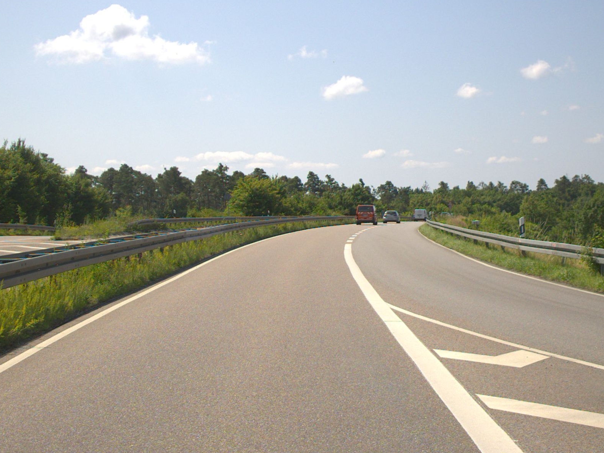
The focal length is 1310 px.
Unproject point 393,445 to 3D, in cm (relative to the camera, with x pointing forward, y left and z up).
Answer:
(823, -58, -137)

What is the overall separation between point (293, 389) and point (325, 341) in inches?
148

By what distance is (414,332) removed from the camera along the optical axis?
15721mm

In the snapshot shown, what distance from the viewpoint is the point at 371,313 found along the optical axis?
1872 cm

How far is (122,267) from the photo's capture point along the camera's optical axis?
23220mm

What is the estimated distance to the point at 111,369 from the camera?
470 inches

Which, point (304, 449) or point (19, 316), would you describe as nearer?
point (304, 449)

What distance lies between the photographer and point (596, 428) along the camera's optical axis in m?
8.99

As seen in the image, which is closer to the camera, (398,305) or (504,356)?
(504,356)

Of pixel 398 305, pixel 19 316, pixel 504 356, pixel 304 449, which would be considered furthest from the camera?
pixel 398 305

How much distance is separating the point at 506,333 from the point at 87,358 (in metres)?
5.51

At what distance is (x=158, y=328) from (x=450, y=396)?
243 inches

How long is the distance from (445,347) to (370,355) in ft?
3.69

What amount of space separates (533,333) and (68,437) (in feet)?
28.0

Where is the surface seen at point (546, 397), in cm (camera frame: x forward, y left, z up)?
(1045, -196, -136)

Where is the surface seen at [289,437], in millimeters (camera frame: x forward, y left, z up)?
(8479, 84, -1360)

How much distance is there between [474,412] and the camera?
960 centimetres

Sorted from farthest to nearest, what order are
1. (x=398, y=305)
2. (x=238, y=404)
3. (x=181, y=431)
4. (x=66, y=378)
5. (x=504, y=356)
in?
(x=398, y=305), (x=504, y=356), (x=66, y=378), (x=238, y=404), (x=181, y=431)

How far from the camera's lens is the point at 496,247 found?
40805mm

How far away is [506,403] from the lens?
33.1 feet

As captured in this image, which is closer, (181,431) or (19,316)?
(181,431)

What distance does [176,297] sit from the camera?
21.5 meters

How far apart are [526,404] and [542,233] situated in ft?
84.6
